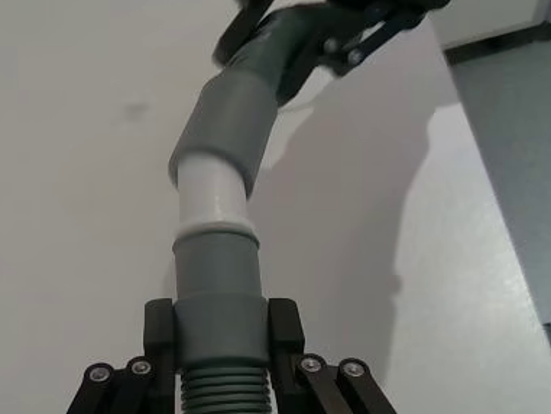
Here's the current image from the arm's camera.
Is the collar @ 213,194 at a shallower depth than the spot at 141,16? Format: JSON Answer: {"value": true}
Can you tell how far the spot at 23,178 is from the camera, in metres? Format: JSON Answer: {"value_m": 0.382}
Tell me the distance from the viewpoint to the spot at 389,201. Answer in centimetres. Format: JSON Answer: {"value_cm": 34.7}
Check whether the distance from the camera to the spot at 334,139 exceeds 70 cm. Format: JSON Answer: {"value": false}
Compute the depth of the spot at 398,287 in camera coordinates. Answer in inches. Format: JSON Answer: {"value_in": 12.4}
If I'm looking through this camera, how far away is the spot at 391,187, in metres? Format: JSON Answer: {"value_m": 0.353}
